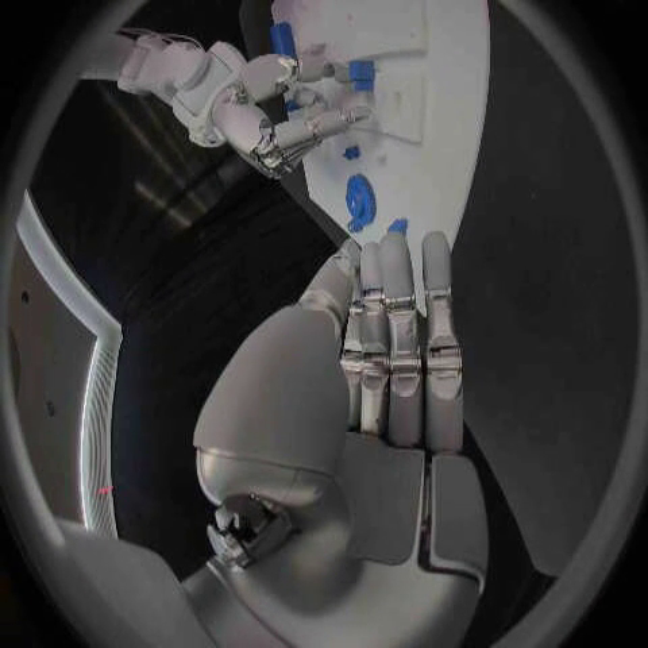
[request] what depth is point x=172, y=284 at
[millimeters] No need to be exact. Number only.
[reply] 1092
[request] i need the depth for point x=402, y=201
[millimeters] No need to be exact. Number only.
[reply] 174
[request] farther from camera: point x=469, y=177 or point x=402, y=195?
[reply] point x=402, y=195
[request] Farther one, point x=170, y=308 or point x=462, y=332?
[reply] point x=170, y=308
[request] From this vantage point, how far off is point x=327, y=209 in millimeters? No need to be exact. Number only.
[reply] 367
